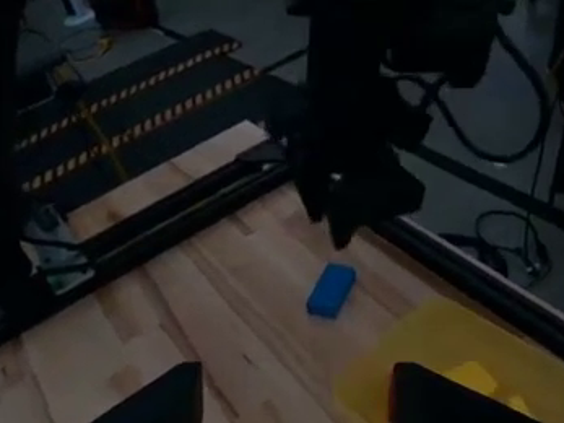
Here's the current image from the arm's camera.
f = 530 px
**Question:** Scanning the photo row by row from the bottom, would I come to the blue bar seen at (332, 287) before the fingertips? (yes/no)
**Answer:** No

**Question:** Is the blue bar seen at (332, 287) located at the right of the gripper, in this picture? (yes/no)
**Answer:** Yes

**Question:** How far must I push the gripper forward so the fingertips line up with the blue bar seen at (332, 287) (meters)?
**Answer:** 0.399

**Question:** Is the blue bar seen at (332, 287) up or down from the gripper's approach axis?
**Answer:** down

